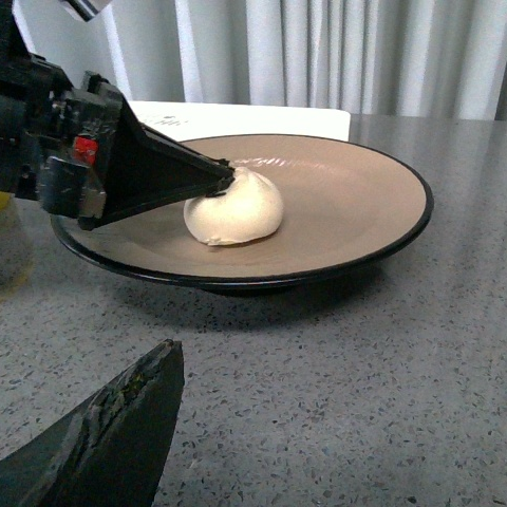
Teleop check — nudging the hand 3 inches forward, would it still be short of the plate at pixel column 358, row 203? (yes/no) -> Yes.
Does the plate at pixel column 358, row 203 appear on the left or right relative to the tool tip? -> Right.
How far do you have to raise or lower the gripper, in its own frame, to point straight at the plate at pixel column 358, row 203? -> Down: 1.6 inches.
